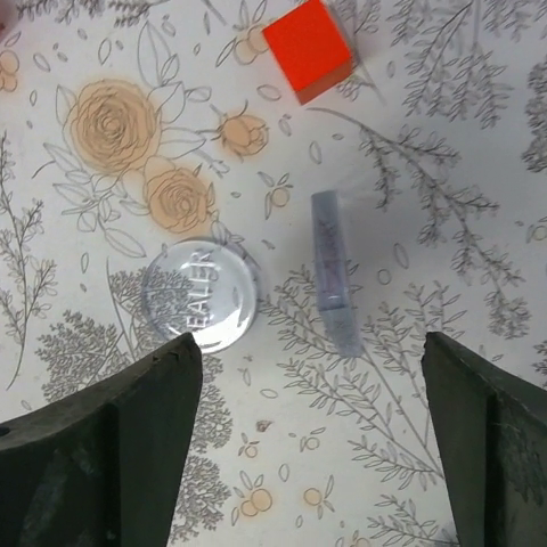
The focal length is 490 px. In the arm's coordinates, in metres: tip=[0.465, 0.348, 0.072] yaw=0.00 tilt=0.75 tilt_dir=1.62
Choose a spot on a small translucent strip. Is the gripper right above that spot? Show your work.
Small translucent strip: pixel (332, 268)
Spot straight below the gripper: (320, 304)
Gap right in the image ≈ 0.005 m
Gap up in the image ≈ 0.015 m
Image right, in the arm's axes = (cos(yaw), sin(yaw)) = (cos(0.00), sin(0.00)) = (1.000, 0.000)
Image up, in the arm's axes = (-sin(yaw), cos(yaw)) = (0.000, 1.000)
Move = gap right × image right + gap up × image up = 0.005 × (1.000, 0.000) + 0.015 × (0.000, 1.000) = (0.005, 0.015) m
New position = tip + move = (0.465, 0.348) + (0.005, 0.015) = (0.470, 0.363) m
Distance to move = √(0.005² + 0.015²) = 0.016 m
Lined up (within 0.02 m)? 0.016 < 0.02, so yes
